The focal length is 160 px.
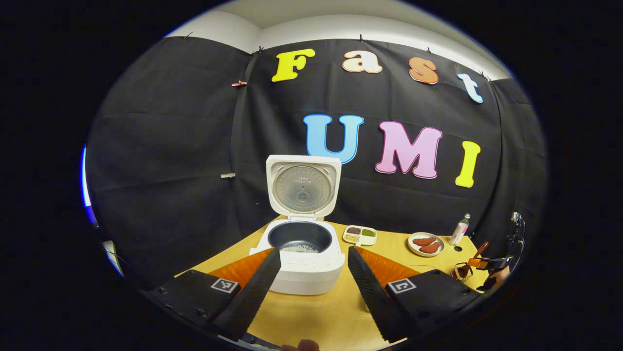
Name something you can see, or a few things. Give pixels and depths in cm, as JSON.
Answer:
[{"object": "white rice cooker", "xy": [303, 265], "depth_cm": 29.3}]

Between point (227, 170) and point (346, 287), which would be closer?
point (346, 287)

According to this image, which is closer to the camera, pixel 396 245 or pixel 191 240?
pixel 396 245

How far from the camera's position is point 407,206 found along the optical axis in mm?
703

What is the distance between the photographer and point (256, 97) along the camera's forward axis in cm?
84.0

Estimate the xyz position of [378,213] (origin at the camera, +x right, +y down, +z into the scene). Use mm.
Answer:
(358, 215, 775)

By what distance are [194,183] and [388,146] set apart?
108.9 centimetres

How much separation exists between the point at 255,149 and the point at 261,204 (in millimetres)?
424

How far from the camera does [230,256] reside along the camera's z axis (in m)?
0.451

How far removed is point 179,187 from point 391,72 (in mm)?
1372

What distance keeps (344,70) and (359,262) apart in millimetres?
962

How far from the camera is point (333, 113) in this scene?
0.752m

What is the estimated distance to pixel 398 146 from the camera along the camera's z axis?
67.3cm

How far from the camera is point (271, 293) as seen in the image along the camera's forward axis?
313mm

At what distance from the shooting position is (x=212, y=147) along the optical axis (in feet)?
2.623

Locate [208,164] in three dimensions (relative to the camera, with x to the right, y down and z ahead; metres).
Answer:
(-0.635, -0.100, 0.792)

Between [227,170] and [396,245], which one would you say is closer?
[396,245]

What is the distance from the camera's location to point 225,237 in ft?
3.021
